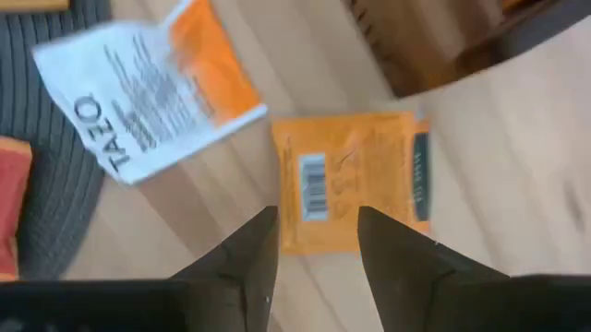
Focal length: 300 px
> If the white-and-orange sachet near column 143, row 88 were slid straight toward the orange sachet near column 355, row 180, would it move right or left across the image?
Right
> If an outpainting tool extended the scene outward past the orange sachet near column 355, row 180, away from the white-and-orange sachet near column 143, row 88, which border would grow, left or right?
Right
